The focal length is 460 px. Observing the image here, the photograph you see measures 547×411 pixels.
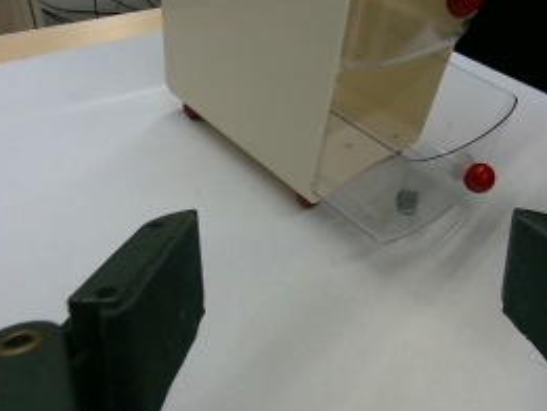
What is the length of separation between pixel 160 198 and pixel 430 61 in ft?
0.649

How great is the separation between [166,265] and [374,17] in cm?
16.9

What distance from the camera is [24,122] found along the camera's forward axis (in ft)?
1.099

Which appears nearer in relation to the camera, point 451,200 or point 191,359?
point 191,359

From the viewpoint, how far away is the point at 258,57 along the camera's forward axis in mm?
255

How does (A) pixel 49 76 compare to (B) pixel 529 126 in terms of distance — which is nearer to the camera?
(A) pixel 49 76

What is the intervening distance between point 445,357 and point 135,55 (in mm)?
362

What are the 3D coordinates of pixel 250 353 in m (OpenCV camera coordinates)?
(-0.011, 0.071, 0.220)

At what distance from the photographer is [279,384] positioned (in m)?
0.209

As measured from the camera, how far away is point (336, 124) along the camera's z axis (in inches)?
9.19

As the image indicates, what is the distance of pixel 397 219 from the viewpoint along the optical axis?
239 millimetres

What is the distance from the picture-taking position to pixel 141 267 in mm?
77

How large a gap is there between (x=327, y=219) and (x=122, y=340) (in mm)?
232

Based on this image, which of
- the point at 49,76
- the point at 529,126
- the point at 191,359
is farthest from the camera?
the point at 529,126

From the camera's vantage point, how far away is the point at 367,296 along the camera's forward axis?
0.822 feet

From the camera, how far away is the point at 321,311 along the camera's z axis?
0.789 ft

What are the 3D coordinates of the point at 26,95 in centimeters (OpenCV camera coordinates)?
(-18.4, -8.3, 36.0)

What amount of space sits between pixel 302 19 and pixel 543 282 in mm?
176

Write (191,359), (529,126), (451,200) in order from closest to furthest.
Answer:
(191,359) → (451,200) → (529,126)

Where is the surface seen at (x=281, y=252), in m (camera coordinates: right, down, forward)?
(0.006, 0.028, 0.269)

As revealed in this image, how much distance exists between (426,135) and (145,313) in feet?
1.144

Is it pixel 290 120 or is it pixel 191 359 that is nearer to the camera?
pixel 191 359

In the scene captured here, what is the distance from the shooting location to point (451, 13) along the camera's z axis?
21.9 cm
